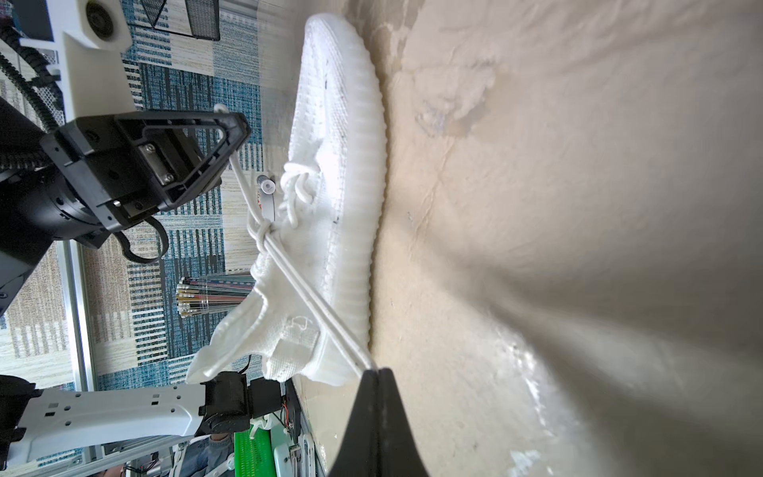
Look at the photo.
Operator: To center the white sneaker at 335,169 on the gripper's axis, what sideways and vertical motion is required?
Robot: left 2.3 cm / up 4.8 cm
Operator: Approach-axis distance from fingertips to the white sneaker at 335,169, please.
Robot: 9.8 cm
